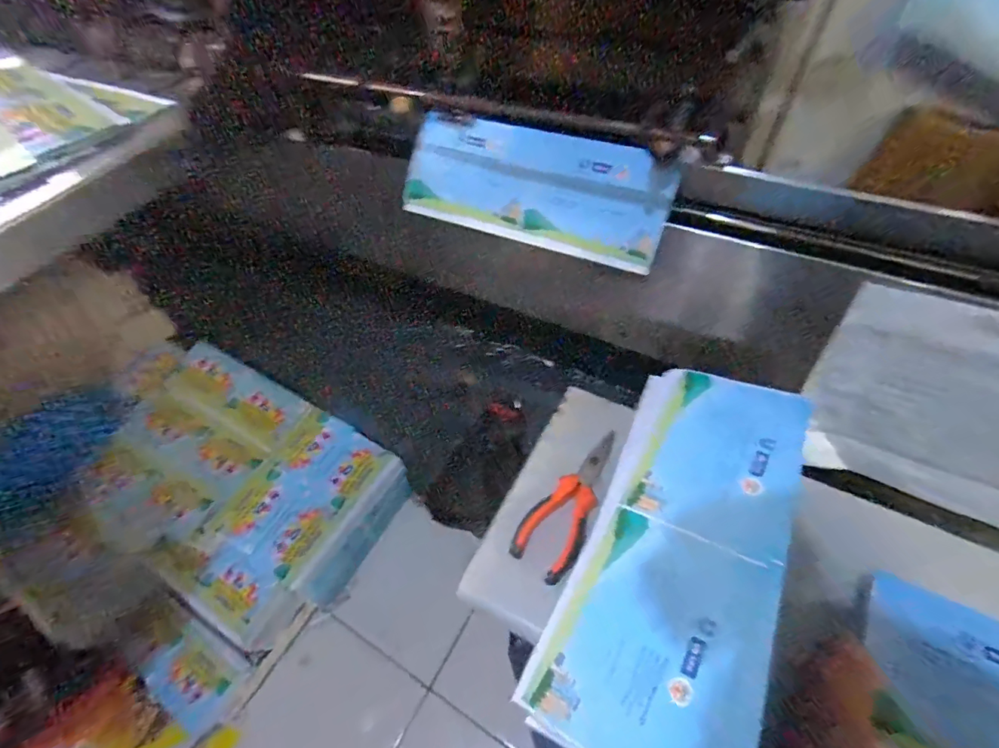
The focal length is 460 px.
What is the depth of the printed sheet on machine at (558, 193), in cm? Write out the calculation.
Opposite edges: (413, 148), (668, 217)
Real span across the view ≈ 30.4 cm
Span in the image = √((668 − 413)² + (217 − 148)²) = 264 px
Depth = focal length × real span ÷ span in the image = 460 × 30.4 ÷ 264 = 53.0 cm
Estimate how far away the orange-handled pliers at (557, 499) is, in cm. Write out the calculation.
Opposite edges: (615, 432), (513, 557)
Real span across the view ≈ 15.1 cm
Span in the image = √((615 − 513)² + (557 − 432)²) = 161 px
Depth = focal length × real span ÷ span in the image = 460 × 15.1 ÷ 161 = 43.1 cm
